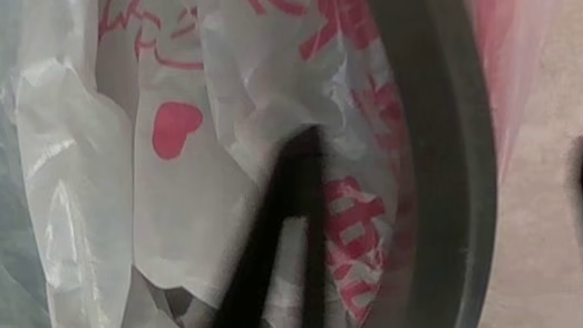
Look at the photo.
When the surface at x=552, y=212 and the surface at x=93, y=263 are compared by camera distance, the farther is the surface at x=552, y=212.
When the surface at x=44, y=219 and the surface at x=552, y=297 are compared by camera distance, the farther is the surface at x=552, y=297.
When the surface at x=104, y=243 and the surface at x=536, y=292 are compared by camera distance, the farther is the surface at x=536, y=292.
